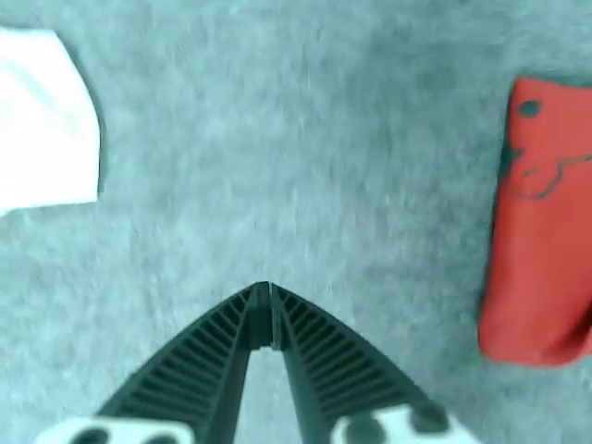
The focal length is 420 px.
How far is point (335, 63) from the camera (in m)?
0.231
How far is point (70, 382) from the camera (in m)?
0.263
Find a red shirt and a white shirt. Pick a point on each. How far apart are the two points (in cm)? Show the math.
Red shirt: at (541, 223), depth ≈ 22.4 cm
White shirt: at (46, 115), depth ≈ 22.8 cm
Difference across the image ≈ 27.3 cm
Depth difference = 22.8 - 22.4 = 0.4 cm
Straight-line distance = sqrt(difference across the image^2 + depth difference^2) = sqrt(27.3^2 + 0.4^2) = 27.3 cm
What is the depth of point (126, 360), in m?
0.259
